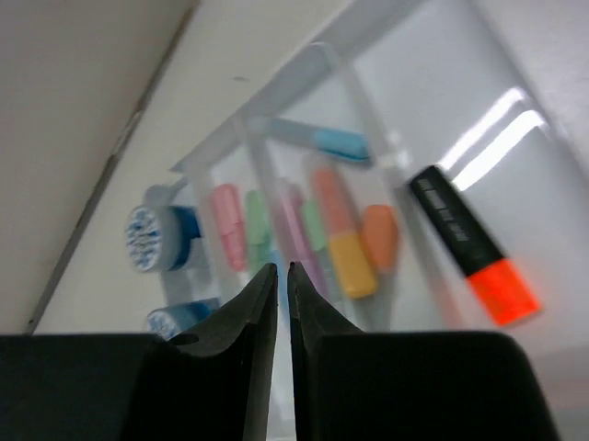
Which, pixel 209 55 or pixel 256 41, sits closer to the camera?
pixel 256 41

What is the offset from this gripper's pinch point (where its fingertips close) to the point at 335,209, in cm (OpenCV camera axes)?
(3.3, -2.9, 11.2)

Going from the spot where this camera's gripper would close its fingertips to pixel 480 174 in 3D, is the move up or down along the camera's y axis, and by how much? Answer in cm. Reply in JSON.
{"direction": "up", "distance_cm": 5.0}

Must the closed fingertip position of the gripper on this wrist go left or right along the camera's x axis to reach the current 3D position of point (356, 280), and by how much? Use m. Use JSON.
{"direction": "right", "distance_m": 0.044}

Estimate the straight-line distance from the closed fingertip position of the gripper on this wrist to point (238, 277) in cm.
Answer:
20.4

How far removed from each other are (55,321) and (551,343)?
72.6cm

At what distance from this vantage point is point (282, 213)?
29.7 cm

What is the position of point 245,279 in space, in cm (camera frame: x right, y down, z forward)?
(-4.8, 5.3, 34.1)

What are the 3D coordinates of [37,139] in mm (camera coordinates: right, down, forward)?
(-324, -105, 450)

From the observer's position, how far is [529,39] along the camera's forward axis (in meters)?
0.21

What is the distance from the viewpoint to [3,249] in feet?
1.79

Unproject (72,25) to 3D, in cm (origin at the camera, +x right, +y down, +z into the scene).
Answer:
(-23.6, -20.9, 37.9)

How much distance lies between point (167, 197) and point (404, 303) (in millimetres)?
277

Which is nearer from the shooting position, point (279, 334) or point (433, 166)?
point (279, 334)

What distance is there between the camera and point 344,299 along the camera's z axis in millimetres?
261

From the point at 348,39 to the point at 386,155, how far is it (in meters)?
0.09

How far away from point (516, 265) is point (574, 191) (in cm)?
5.1

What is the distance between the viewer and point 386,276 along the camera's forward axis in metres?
0.25

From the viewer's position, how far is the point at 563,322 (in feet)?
0.65

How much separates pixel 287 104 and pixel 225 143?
76 mm

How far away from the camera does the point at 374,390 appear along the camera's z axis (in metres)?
0.03

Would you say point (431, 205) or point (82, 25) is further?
point (82, 25)

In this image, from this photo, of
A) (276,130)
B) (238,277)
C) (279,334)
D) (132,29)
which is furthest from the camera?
(132,29)

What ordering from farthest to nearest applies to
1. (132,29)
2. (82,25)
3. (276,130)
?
(132,29)
(82,25)
(276,130)

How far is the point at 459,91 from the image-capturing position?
234 mm

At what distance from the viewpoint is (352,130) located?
0.27 metres

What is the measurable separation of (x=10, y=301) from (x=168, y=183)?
1.563ft
